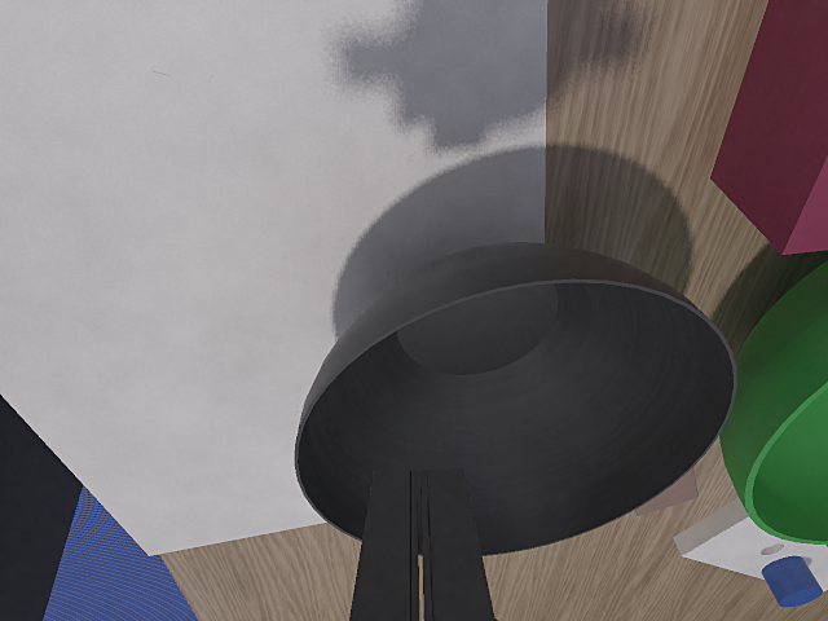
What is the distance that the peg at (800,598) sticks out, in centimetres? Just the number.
3
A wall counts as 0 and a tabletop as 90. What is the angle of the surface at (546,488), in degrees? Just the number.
26
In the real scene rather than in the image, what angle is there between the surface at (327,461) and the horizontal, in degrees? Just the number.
68
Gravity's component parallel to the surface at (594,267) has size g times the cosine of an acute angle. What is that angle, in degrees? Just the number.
11
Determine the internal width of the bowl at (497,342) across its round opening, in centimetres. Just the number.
17
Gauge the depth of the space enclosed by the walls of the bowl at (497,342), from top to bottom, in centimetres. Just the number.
8
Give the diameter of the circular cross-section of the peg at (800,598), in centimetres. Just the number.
4
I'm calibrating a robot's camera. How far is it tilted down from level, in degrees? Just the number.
47
